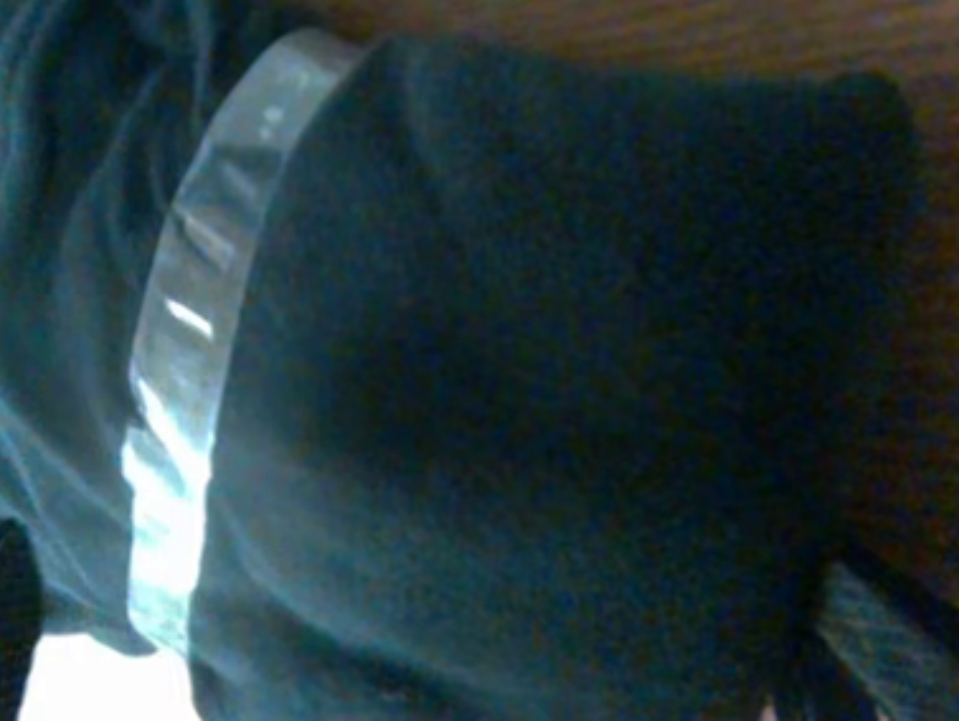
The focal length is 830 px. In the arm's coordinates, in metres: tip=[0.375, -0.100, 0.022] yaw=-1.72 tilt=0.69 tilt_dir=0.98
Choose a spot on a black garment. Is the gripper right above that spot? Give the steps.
Black garment: at (569, 293)
Where the gripper would land: (361, 563)
Gap right in the image ≈ 0.023 m
Gap up in the image ≈ 0.035 m
Image right, in the arm's axes = (cos(yaw), sin(yaw)) = (cos(-1.72), sin(-1.72)) = (-0.149, -0.989)
Image up, in the arm's axes = (-sin(yaw), cos(yaw)) = (0.989, -0.149)
Move = gap right × image right + gap up × image up = 0.023 × (-0.149, -0.989) + 0.035 × (0.989, -0.149) = (0.031, -0.028) m
Goal = tip + move = (0.375, -0.100) + (0.031, -0.028) = (0.406, -0.128) m
Length of the move = √(0.031² + (-0.028)²) = 0.042 m
Lined up (within 0.02 m)? 0.042 ≥ 0.02, so no
